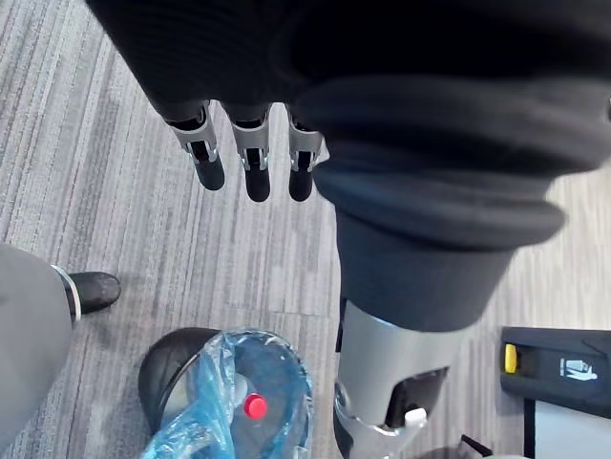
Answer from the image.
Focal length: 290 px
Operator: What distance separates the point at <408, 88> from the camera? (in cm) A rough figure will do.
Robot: Estimated at 5 cm.
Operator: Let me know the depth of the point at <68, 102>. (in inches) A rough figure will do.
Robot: I'd say 20 in.
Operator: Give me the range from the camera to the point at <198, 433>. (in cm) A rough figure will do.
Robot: Maybe 30 cm.
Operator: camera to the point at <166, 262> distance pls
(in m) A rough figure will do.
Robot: Around 0.54 m.
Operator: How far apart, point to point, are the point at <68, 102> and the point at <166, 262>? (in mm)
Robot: The distance is about 317 mm.
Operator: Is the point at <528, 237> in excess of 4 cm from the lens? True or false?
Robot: True.
